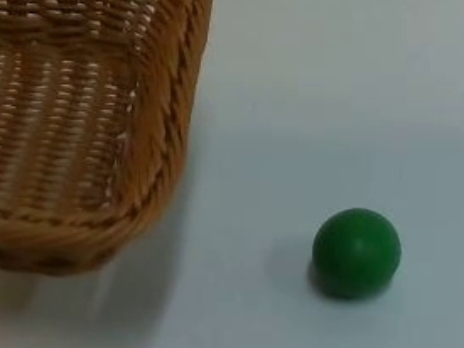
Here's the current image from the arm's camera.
Q1. Drag the ball horizontally toward the nearest side edge of the frame. Which of its sides is at the back, left or right?
a. left
b. right
A1. a. left

Q2. Suppose the planner mirrors the frame horizontally. Which side, left or right, holds the ball?
a. left
b. right
A2. a. left

